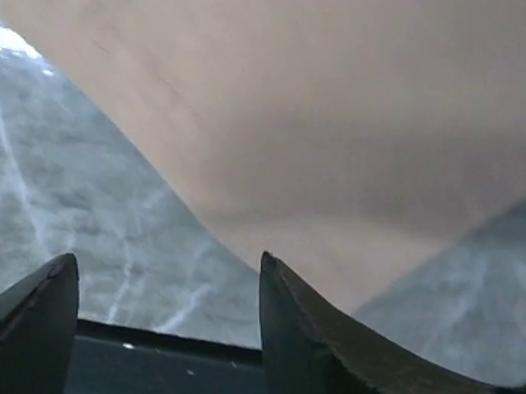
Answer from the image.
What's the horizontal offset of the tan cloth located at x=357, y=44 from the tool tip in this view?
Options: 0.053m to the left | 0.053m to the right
0.053m to the right
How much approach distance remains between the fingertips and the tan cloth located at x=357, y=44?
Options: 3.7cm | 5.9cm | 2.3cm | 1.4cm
5.9cm
